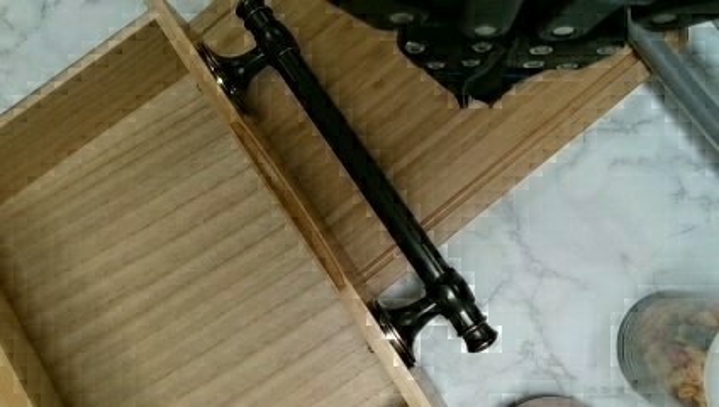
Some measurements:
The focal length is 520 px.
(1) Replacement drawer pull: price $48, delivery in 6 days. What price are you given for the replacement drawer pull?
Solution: The replacement drawer pull is priced at $48.
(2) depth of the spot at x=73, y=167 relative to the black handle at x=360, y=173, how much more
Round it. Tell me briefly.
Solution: About 8 cm.
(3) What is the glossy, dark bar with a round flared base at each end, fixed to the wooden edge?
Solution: A drawer handle
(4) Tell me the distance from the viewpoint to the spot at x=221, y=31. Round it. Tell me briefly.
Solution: Close to 46 cm.
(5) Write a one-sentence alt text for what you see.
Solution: An empty wooden drawer with a dark metal handle sits open above a wooden board on a white marbled surface.
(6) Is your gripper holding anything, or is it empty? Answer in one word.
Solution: Empty
